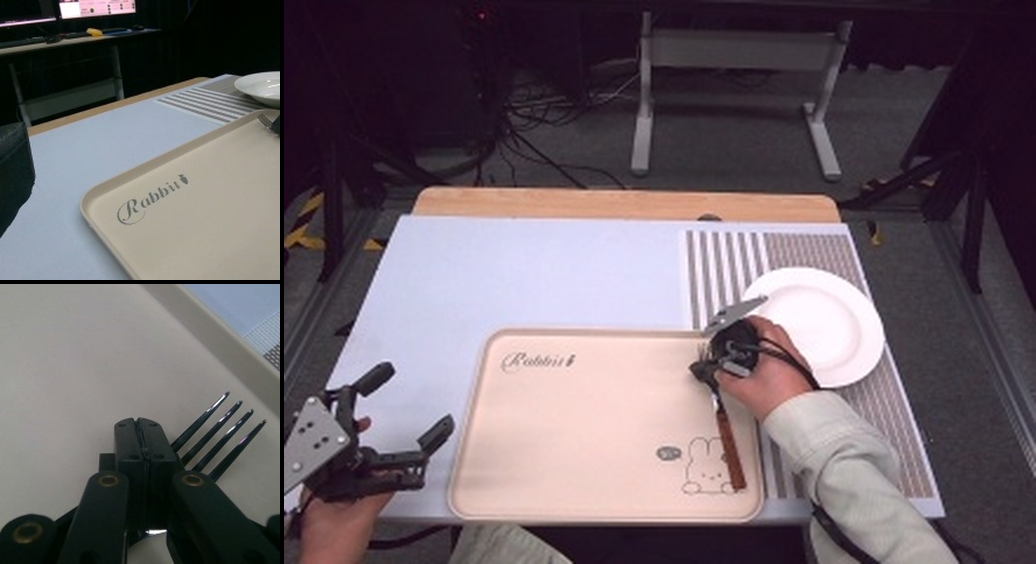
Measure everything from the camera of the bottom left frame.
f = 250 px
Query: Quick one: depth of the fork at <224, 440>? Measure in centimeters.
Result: Estimated at 11.6 cm.
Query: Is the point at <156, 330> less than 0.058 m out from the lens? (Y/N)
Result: N
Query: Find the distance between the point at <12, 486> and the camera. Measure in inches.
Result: It's 4.3 in away.
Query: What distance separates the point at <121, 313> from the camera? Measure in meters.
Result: Maybe 0.139 m.
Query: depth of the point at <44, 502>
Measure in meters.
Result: I'd estimate 0.108 m.
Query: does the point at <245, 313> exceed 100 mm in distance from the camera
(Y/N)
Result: Y
